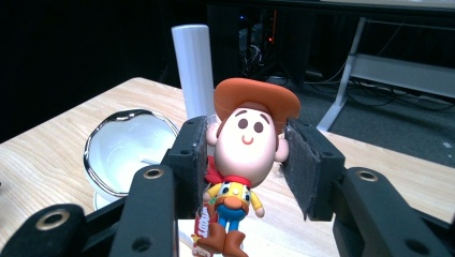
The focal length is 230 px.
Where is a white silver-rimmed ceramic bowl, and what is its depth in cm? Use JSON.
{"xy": [130, 141], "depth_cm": 35.2}
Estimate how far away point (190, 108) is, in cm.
14.8
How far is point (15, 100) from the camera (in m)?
0.827
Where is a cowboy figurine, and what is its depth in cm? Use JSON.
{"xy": [257, 104], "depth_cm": 9.4}
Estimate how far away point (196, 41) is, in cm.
12.5
